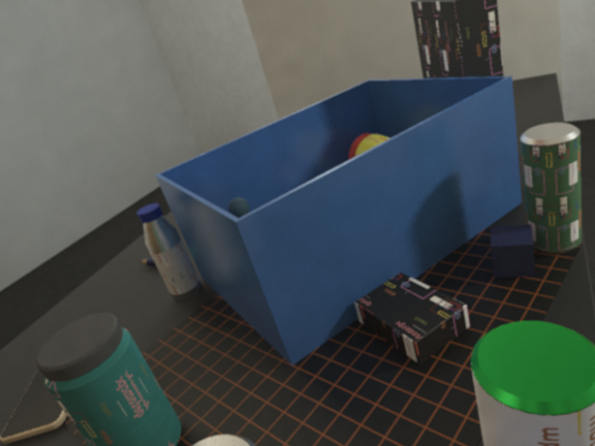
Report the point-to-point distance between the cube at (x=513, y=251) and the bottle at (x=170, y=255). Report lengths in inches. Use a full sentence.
Measured point to point, the cube at (x=513, y=251) and the bottle at (x=170, y=255) are 16.3 inches apart.
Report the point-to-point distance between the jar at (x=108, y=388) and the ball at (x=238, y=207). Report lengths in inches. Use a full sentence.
Measured point to point, the jar at (x=108, y=388) and the ball at (x=238, y=207) are 10.5 inches apart.
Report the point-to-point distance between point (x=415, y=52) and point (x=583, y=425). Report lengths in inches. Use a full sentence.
Measured point to point, point (x=415, y=52) and point (x=583, y=425) are 42.9 inches apart.
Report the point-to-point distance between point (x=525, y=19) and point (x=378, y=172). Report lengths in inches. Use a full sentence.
Measured point to point, point (x=525, y=19) and point (x=378, y=172) are 32.4 inches apart.
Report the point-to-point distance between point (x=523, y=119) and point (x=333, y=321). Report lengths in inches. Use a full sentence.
Measured point to point, point (x=523, y=119) and point (x=333, y=321) are 24.7 inches apart.
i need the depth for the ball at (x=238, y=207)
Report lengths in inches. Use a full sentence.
The camera is separated from the ball at (x=238, y=207) by 22.2 inches.
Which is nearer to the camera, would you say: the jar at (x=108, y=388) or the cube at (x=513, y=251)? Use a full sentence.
Checking the jar at (x=108, y=388) against the cube at (x=513, y=251), the one with less depth is the jar.
